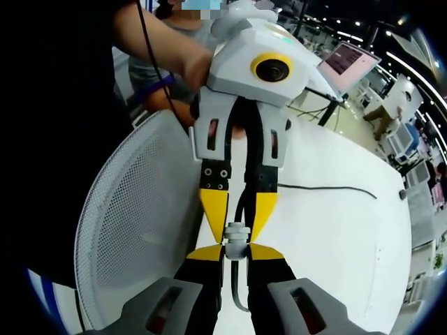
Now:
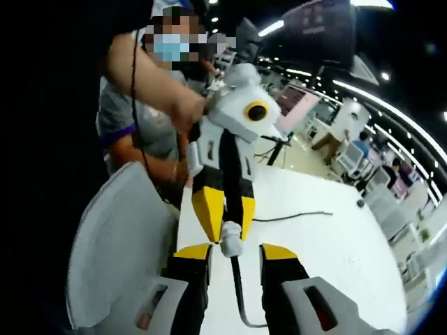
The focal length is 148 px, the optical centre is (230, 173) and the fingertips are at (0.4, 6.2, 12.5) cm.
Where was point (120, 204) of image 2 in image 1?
[138, 166]
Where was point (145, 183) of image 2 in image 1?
[172, 133]
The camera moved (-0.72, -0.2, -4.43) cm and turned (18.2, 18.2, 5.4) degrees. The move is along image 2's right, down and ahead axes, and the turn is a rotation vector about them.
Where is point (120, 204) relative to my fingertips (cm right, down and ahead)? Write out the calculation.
In image 1: (138, 166)
Lens distortion: too large to triangulate
Estimated depth: about 19.6 cm
Right of the camera: about -18.6 cm
Down from the camera: about 5.3 cm
From the fingertips = (right, down, depth) - fingertips = (-18.6, 5.3, 19.6) - (0.4, 6.2, 12.5) = (-19.0, -0.9, 7.1) cm
Between the fingers? no
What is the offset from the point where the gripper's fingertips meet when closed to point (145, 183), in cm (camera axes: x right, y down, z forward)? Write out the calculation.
In image 1: (172, 133)
Lens distortion: too large to triangulate
Estimated depth: about 26.5 cm
Right of the camera: about -17.2 cm
Down from the camera: about 2.1 cm
From the fingertips = (right, down, depth) - fingertips = (-17.2, 2.1, 26.5) - (0.4, 6.2, 12.5) = (-17.6, -4.1, 14.0) cm
Between the fingers? no
